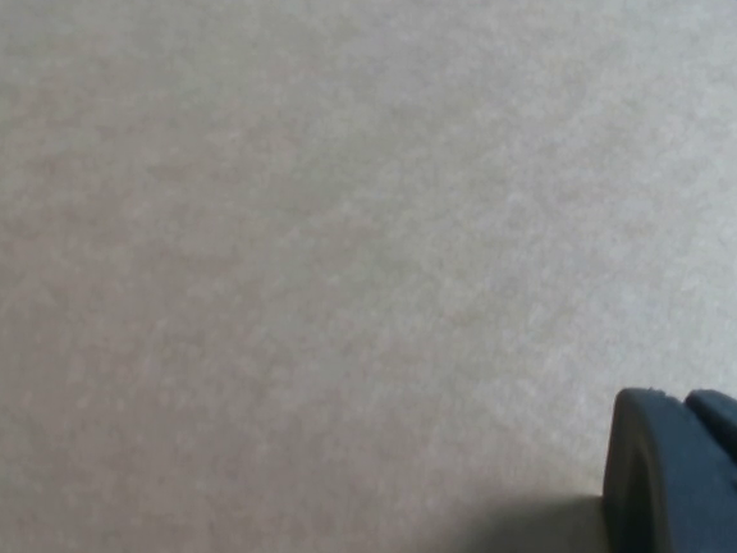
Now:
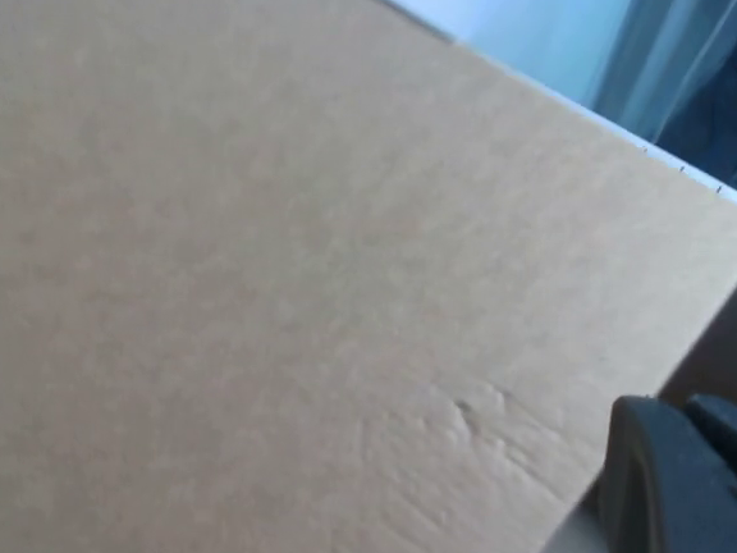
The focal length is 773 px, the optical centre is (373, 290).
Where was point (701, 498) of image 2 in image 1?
on the gripper
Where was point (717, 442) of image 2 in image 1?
on the gripper
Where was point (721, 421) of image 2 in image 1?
on the gripper
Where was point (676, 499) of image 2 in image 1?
on the gripper
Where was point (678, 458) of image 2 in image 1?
on the gripper
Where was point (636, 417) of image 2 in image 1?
on the gripper
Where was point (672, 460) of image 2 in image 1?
on the gripper
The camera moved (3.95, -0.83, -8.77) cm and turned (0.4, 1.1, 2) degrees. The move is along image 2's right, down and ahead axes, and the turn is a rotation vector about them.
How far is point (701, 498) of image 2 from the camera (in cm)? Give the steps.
Match in image 1: it moves with the camera, so can't triangulate
Depth ≈ 8.1 cm
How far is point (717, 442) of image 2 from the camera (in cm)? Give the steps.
Match in image 1: it moves with the camera, so can't triangulate
Depth ≈ 9.8 cm
